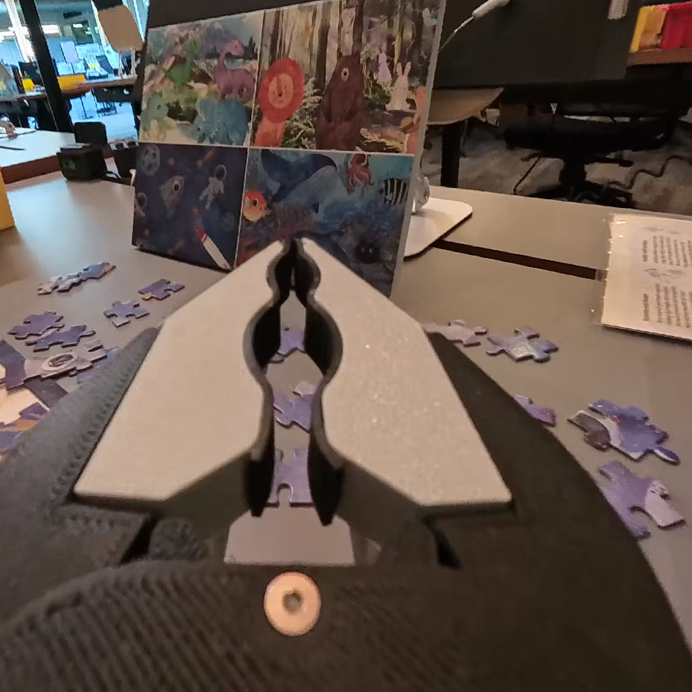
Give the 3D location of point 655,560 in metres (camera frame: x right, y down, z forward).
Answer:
(0.111, 0.075, 0.197)

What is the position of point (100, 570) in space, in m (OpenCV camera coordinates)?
(-0.030, 0.026, 0.058)

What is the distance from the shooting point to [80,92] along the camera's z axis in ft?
9.304

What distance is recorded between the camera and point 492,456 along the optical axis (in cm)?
7.6

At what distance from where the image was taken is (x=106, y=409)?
0.246 ft

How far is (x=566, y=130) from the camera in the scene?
183.8 cm

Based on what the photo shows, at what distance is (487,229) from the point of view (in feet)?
1.517

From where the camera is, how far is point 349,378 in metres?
0.086

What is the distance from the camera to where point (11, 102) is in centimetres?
363.7

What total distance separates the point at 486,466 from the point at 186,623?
4.5 cm

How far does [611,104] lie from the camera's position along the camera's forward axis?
1.851 metres

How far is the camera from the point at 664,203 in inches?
93.93

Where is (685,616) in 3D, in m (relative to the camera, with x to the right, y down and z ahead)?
(0.110, 0.086, 0.182)
